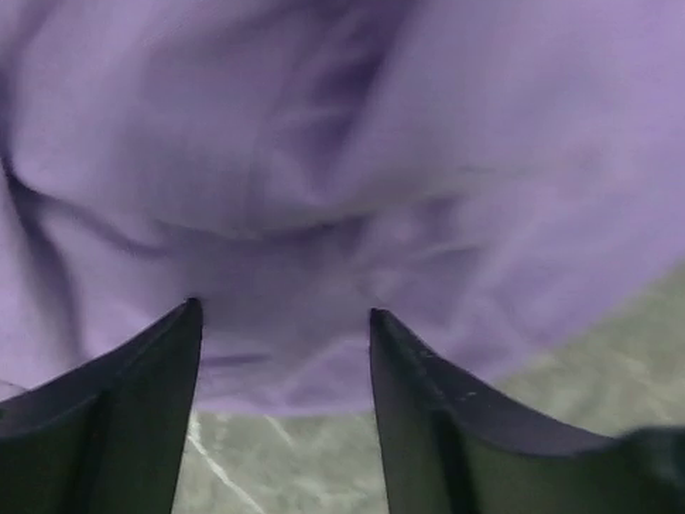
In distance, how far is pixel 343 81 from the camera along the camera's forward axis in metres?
0.15

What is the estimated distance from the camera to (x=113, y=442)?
0.261 ft

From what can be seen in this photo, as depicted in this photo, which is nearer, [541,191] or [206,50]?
[206,50]

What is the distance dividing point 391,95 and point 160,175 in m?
0.06

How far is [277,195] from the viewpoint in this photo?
14.7 centimetres

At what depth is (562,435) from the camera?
0.242 feet

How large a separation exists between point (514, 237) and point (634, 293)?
2.57 inches

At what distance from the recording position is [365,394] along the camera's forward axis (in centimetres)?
19.3

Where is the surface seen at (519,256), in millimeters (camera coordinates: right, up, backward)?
(56, 0, -180)

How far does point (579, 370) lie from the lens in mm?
222

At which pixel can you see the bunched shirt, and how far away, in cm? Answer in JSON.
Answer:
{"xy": [308, 151], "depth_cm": 14.7}

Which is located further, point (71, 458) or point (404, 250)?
point (404, 250)

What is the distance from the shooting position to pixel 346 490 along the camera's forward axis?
227 millimetres

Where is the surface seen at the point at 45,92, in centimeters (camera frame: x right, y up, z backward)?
(-7.2, 4.0, -12.8)

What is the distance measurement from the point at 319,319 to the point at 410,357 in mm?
69

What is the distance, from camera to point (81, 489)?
6.8 cm

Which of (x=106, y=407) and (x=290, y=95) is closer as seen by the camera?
(x=106, y=407)
